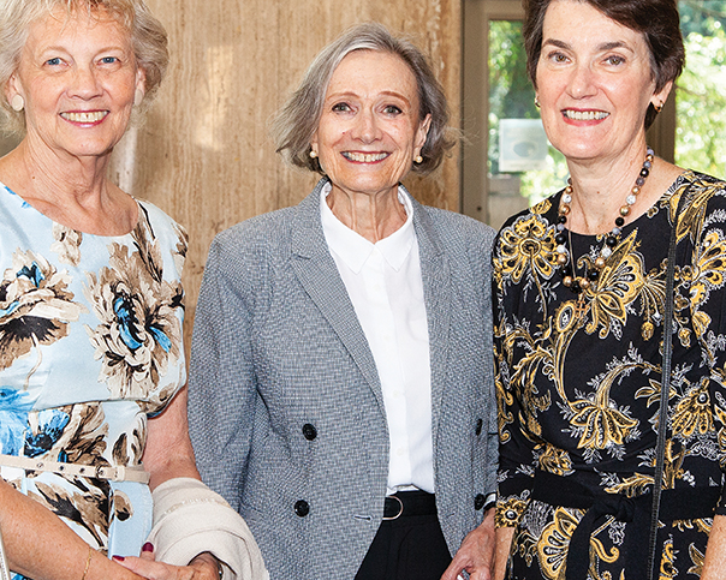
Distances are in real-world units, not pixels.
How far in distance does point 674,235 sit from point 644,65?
310mm

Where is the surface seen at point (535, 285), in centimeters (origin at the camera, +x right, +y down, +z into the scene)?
(29, -1, 217)

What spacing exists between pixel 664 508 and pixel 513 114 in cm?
678

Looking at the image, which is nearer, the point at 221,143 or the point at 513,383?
the point at 513,383

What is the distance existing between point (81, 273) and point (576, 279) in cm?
80

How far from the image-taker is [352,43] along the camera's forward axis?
2542mm

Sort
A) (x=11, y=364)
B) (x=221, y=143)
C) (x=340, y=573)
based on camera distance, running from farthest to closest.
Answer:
(x=221, y=143), (x=340, y=573), (x=11, y=364)

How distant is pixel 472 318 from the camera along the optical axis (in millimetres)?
2485

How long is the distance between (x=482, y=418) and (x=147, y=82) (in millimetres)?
904

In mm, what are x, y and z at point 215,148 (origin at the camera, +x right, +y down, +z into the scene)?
(-427, -410, 3675)

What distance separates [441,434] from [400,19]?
5.67 ft

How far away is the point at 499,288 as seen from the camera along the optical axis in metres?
2.25

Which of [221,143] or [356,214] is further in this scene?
[221,143]

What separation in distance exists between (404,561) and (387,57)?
1.00 metres

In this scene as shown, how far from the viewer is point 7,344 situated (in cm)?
188

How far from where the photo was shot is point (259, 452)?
2.45 meters

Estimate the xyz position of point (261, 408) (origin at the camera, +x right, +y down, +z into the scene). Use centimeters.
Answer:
(-20, 23, 246)

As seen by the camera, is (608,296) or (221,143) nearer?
(608,296)

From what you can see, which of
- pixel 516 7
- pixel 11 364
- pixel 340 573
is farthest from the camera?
pixel 516 7

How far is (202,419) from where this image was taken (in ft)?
7.97

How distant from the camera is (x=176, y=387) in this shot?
7.06 feet

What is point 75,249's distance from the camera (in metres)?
2.00

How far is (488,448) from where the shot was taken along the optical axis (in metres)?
2.50
